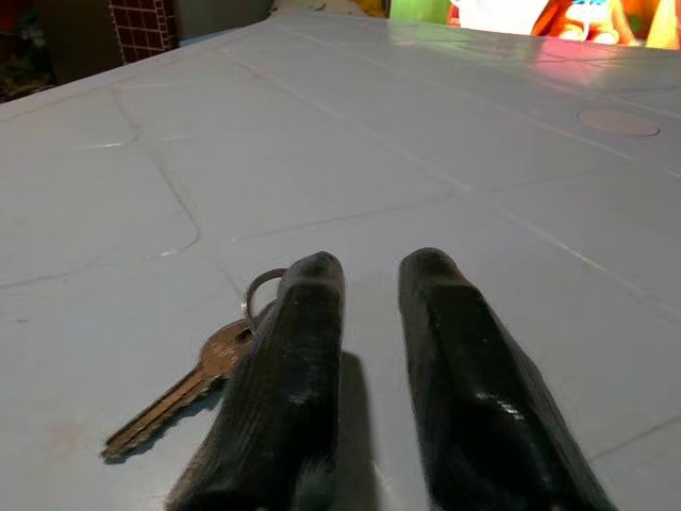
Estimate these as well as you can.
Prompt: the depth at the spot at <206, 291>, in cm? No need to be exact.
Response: Approximately 13 centimeters.

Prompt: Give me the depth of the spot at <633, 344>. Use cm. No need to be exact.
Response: Approximately 12 centimeters.

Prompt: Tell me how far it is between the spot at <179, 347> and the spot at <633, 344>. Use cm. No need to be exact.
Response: Approximately 13 centimeters.

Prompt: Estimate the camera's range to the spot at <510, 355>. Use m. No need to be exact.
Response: Approximately 0.07 meters.

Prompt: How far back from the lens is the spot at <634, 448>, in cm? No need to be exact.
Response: Approximately 10 centimeters.

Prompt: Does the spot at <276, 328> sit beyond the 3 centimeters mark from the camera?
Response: Yes.

